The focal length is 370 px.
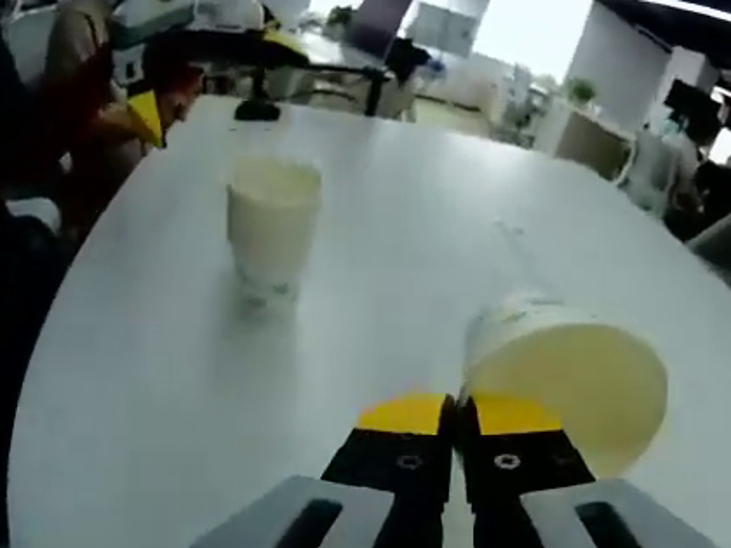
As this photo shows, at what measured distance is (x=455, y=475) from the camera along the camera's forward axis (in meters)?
0.24

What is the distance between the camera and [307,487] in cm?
6.5

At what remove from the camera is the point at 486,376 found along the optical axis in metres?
0.11

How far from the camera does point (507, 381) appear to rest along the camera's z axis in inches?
4.20

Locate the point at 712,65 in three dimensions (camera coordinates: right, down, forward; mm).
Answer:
(5921, -3612, 3482)

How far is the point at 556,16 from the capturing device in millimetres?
4027

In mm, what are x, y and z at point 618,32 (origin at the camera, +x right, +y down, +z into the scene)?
(4045, -4048, 4083)

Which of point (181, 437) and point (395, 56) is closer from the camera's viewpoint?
point (181, 437)

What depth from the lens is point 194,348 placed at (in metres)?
0.28

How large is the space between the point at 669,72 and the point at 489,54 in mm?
3702

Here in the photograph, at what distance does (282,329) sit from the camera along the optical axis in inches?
12.56

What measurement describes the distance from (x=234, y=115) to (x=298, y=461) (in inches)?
25.80

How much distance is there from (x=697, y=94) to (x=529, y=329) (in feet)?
14.50

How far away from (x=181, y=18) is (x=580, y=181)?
3.303 feet

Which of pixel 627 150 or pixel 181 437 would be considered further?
pixel 627 150

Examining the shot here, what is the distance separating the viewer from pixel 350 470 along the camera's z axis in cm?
7.3

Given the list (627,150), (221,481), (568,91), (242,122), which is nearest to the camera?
(221,481)

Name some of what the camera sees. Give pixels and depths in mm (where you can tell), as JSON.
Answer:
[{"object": "tilted cup", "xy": [568, 373], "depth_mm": 103}, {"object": "big white table", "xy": [136, 395]}]
